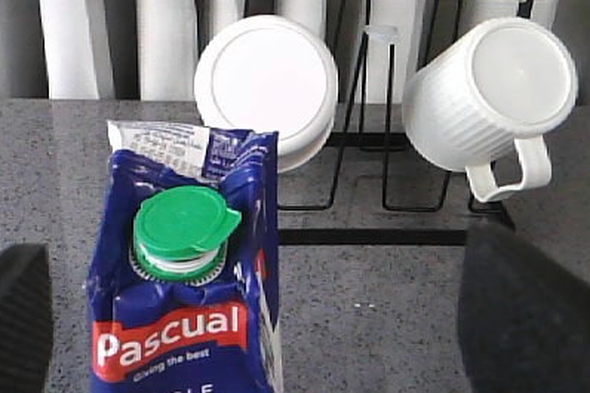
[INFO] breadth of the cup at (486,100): 111 millimeters
